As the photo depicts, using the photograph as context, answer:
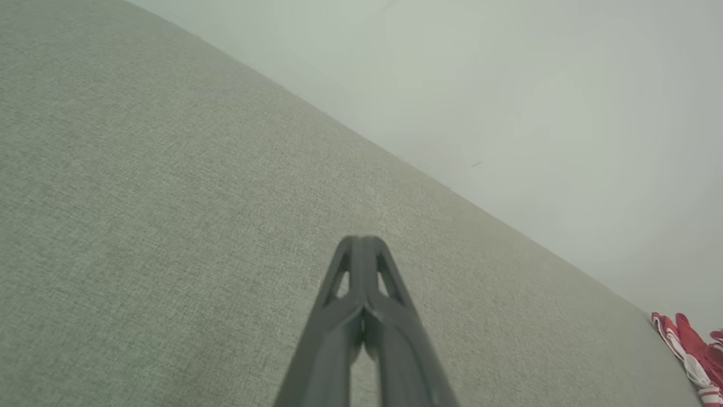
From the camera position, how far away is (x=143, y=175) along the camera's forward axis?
0.738ft

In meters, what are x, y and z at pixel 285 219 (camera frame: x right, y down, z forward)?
(-0.052, 0.011, 0.259)

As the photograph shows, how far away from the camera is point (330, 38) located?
1.958ft

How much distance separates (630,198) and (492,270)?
0.50m

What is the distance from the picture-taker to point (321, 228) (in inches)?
10.66

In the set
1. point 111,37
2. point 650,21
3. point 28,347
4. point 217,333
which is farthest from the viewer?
point 650,21

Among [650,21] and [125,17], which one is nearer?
[125,17]

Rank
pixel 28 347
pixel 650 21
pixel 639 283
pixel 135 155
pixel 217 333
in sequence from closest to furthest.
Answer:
pixel 28 347, pixel 217 333, pixel 135 155, pixel 650 21, pixel 639 283

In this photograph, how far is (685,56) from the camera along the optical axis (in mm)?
585

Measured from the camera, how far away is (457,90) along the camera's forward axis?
0.63 metres

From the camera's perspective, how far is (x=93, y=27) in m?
0.33

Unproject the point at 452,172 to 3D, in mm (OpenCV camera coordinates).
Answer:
(162, -55, 694)

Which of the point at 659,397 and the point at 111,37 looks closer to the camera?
the point at 111,37

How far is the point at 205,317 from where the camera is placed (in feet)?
0.59

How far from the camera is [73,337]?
0.15 m

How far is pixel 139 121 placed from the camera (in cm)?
25.8

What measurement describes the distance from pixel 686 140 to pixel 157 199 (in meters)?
0.80

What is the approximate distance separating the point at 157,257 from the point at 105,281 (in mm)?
27

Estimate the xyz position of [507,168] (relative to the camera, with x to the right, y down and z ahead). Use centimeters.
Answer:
(25.7, -6.0, 68.7)

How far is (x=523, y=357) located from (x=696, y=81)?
0.59 m

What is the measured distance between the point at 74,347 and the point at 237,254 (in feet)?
0.30

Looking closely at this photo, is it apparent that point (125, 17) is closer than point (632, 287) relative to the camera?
Yes

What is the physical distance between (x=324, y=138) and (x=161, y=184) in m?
0.19
